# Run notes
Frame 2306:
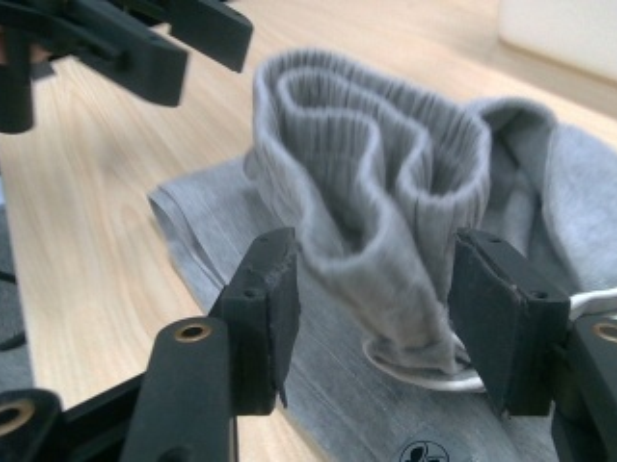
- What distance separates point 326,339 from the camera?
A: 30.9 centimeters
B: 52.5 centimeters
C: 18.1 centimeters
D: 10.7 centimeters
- C
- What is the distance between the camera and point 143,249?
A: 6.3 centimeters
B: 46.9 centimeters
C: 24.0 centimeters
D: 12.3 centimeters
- C
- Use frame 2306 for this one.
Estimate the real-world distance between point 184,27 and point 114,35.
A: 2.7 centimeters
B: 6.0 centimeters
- B
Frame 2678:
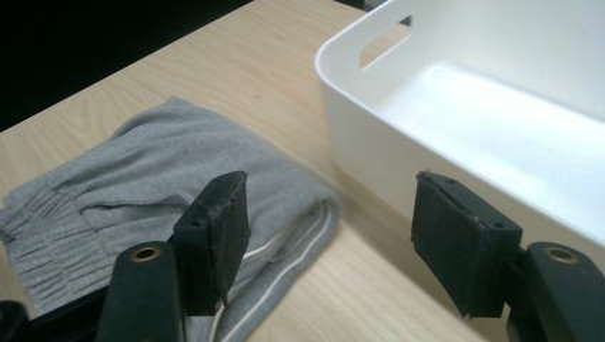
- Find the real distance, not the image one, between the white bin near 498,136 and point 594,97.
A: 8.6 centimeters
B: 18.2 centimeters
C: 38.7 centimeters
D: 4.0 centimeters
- A
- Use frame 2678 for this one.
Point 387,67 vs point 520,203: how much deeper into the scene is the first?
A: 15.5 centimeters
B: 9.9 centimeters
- A
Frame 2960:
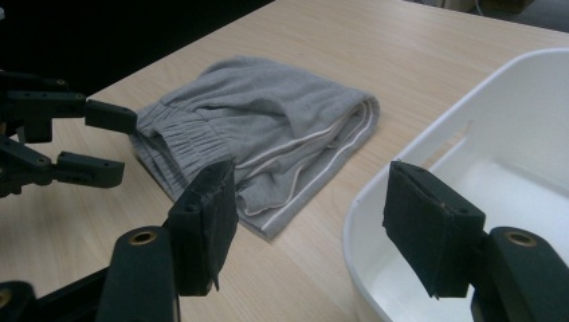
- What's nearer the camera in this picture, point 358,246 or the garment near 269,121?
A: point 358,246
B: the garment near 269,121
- A
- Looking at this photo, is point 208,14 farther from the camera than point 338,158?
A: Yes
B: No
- A
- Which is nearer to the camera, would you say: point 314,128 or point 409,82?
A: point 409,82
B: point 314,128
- B
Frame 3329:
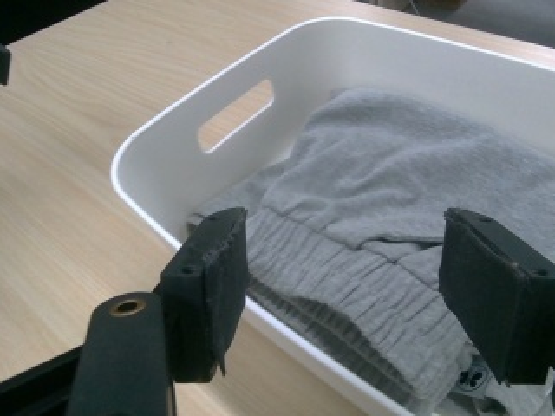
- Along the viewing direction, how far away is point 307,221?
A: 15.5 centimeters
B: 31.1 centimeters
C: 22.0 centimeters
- C
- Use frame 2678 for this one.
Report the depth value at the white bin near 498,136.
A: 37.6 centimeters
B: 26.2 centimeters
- B
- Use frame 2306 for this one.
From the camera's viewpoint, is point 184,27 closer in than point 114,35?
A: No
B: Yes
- A
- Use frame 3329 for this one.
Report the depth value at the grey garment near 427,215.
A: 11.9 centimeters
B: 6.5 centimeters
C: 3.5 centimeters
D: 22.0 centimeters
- D
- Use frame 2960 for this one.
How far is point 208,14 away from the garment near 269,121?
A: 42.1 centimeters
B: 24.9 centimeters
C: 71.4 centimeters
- A
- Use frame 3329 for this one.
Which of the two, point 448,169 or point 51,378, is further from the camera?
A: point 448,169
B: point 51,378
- A
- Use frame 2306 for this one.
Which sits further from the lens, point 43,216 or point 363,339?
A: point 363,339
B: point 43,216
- B
